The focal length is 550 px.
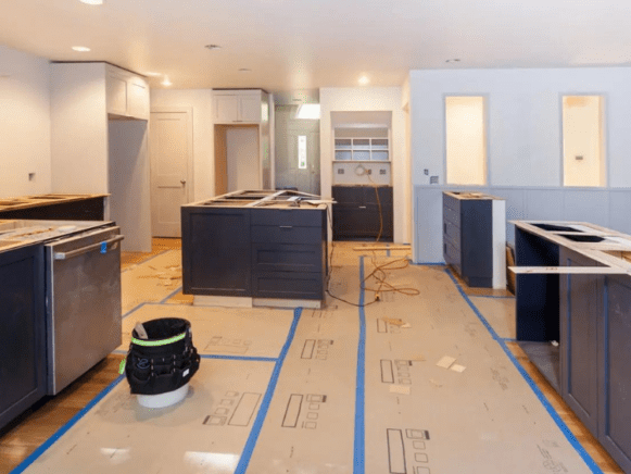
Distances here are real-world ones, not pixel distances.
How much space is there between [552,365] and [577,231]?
33.3 inches

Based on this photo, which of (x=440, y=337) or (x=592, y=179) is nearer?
(x=440, y=337)

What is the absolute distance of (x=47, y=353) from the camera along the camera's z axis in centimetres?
278

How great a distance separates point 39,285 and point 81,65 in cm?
473

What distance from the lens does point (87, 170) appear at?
6.66 m

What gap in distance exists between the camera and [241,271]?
195 inches

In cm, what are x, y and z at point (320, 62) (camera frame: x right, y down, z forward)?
(6, -216, 677)

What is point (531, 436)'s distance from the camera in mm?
2687

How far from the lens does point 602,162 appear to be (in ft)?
24.4

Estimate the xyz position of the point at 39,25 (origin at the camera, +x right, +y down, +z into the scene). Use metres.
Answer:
(-2.53, -1.94, 4.87)

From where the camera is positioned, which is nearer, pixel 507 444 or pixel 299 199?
pixel 507 444

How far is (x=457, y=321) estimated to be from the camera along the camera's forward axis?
4672 mm

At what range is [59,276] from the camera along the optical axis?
2803 mm

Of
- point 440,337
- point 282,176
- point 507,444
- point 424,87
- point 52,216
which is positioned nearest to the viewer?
point 507,444

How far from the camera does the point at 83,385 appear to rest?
10.5ft

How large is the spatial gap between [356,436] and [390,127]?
293 inches

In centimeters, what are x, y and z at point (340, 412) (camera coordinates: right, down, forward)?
(13, 94, 293)

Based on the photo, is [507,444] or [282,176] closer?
[507,444]

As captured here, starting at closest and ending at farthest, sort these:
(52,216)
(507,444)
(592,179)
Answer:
(507,444) → (52,216) → (592,179)

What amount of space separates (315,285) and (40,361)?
2.60m

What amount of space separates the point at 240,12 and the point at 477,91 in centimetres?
394

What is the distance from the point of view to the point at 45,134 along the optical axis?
6560 millimetres

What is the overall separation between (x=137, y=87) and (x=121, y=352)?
487 cm
